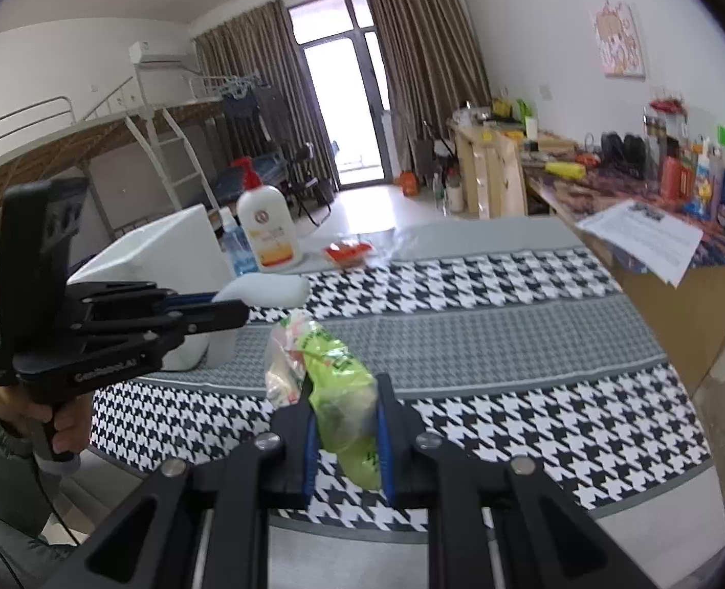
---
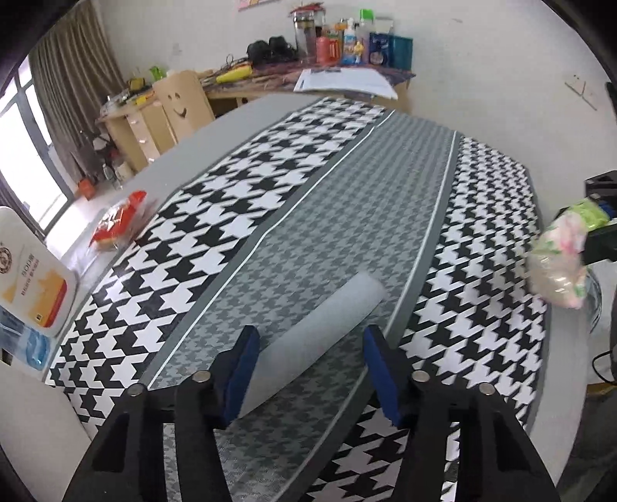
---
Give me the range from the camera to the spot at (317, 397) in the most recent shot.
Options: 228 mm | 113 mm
113 mm
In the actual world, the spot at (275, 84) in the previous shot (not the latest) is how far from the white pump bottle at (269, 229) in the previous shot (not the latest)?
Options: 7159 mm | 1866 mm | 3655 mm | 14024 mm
3655 mm
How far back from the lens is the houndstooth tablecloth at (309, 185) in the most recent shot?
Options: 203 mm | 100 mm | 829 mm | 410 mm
203 mm
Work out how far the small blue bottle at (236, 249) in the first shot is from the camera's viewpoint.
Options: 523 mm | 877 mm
523 mm
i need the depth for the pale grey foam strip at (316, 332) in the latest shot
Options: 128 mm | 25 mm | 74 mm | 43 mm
128 mm
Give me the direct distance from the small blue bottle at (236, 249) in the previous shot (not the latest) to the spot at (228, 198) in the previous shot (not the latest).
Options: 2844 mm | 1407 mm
2844 mm
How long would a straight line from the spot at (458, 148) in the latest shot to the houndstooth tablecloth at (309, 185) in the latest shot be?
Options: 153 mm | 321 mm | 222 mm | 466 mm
222 mm
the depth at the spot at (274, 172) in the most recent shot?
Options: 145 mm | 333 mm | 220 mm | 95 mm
220 mm
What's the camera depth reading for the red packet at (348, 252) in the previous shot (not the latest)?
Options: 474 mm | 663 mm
474 mm
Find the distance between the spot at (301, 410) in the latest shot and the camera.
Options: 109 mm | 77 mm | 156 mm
109 mm
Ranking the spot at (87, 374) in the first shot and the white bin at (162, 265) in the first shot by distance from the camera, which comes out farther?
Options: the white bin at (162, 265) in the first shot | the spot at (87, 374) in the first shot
the white bin at (162, 265) in the first shot
